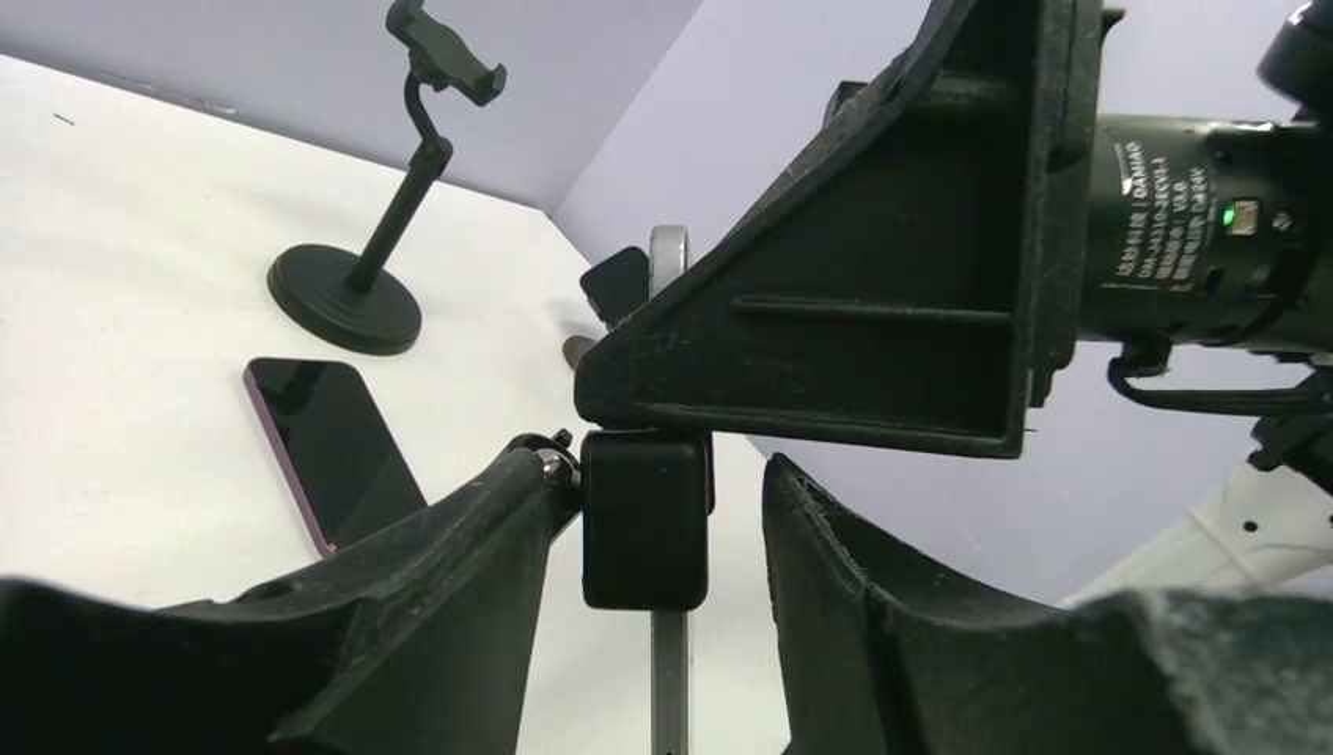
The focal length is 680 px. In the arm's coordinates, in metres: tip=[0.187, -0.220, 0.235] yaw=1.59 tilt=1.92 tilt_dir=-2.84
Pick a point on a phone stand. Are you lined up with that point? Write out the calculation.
Phone stand: pixel (335, 291)
Where the gripper would land, going straight down: (654, 460)
Offset right in the image ≈ -0.156 m
Offset up in the image ≈ 0.348 m
Image right, in the arm's axes = (cos(yaw), sin(yaw)) = (cos(1.59), sin(1.59)) = (-0.019, 1.000)
Image up, in the arm's axes = (-sin(yaw), cos(yaw)) = (-1.000, -0.019)
Move = offset right × image right + offset up × image up = -0.156 × (-0.019, 1.000) + 0.348 × (-1.000, -0.019) = (-0.345, -0.163) m
Target = tip + move = (0.187, -0.220) + (-0.345, -0.163) = (-0.158, -0.383) m
Distance to move = √((-0.345)² + (-0.163)²) = 0.382 m
Lined up (within 0.02 m)? 0.382 ≥ 0.02, so no
